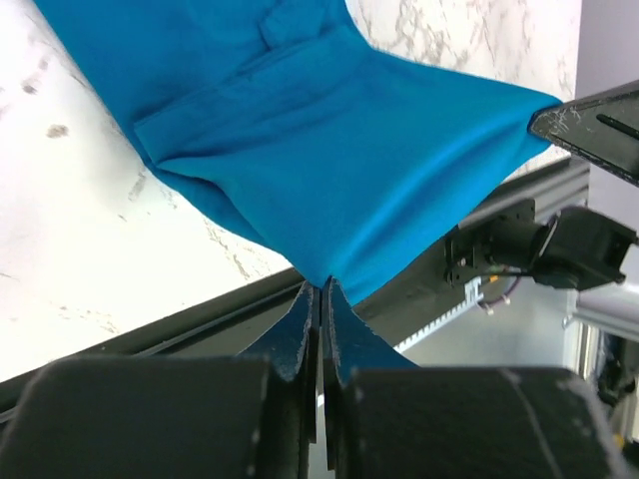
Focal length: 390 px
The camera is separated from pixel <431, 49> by 40 centimeters.
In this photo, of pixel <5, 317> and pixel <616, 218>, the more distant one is pixel <616, 218>.
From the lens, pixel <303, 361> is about 8 centimeters away.
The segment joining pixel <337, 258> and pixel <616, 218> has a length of 74 centimeters.
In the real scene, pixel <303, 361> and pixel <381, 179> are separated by 12 centimeters, point to point.
